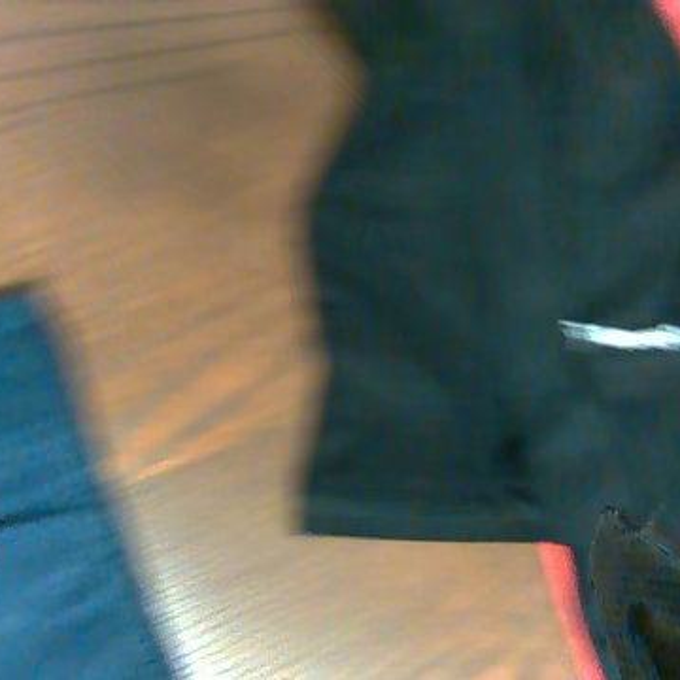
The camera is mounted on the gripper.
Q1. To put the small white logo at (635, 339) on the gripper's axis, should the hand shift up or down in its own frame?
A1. down

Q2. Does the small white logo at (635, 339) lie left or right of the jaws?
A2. right

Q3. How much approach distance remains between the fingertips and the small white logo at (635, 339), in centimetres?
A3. around 22.9cm

